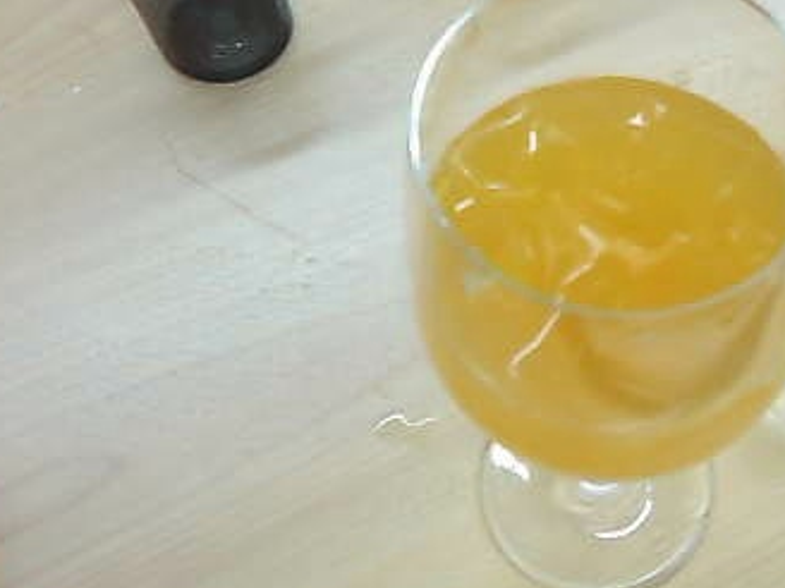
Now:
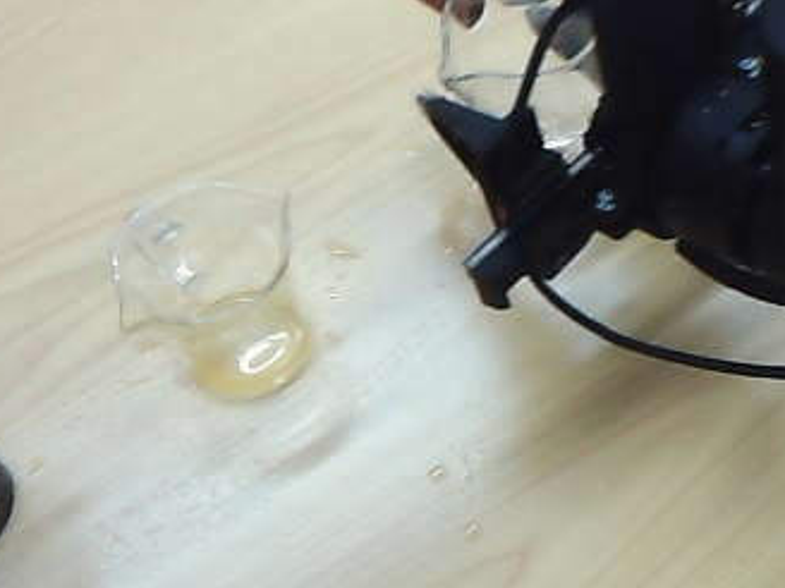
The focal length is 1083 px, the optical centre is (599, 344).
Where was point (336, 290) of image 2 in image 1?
out of view
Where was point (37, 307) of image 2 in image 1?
out of view
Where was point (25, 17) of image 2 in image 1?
out of view
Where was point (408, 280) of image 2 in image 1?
out of view
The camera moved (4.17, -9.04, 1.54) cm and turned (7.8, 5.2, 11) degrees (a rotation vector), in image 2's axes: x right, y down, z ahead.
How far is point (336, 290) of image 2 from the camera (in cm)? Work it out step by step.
In image 1: out of view, so can't triangulate
Depth ≈ 44.0 cm
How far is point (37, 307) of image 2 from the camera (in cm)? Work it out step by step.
In image 1: out of view, so can't triangulate
Depth ≈ 43.3 cm
